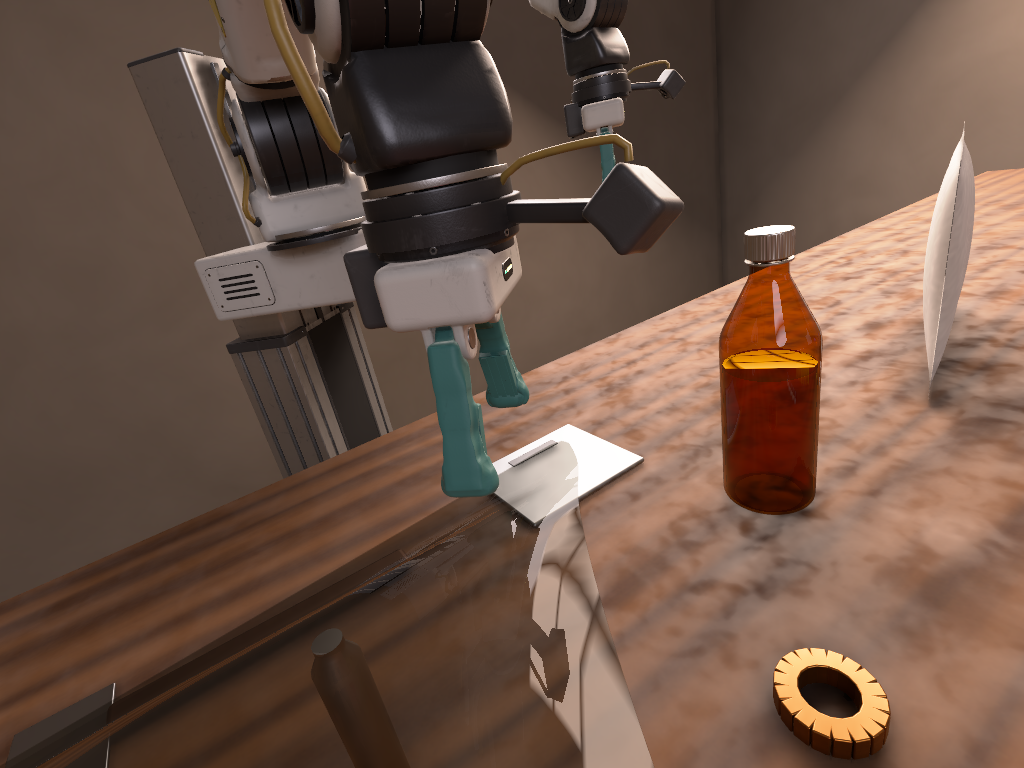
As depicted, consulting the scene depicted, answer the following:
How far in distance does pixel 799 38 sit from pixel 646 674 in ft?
10.599

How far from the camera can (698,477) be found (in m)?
0.478

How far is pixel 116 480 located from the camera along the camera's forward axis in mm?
1803

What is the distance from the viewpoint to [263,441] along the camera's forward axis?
80.50 inches

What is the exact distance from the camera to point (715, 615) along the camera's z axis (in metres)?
0.340

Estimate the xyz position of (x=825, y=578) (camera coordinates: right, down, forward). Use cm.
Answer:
(21.3, 13.2, 35.0)

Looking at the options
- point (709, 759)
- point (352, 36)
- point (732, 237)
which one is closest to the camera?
point (352, 36)

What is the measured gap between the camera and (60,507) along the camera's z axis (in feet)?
5.686

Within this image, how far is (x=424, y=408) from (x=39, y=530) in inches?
55.25

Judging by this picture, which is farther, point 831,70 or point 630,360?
point 831,70

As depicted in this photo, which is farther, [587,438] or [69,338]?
[69,338]

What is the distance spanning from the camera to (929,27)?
2.161 meters

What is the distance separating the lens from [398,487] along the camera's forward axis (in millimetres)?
560

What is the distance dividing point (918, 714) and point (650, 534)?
0.620 ft

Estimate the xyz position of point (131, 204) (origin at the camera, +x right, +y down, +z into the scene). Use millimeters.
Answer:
(-1221, -576, 1656)

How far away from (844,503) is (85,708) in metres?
0.583

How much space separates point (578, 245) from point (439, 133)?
8.557 ft

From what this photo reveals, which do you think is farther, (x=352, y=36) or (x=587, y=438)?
(x=587, y=438)

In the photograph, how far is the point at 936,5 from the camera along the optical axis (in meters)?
2.120

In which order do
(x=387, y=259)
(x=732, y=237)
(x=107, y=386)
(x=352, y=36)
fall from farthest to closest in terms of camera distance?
(x=732, y=237) > (x=107, y=386) > (x=387, y=259) > (x=352, y=36)

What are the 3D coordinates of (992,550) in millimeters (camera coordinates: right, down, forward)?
(322, 112, 346)

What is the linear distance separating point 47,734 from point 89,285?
5.725 ft

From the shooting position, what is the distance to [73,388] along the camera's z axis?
168.1 centimetres
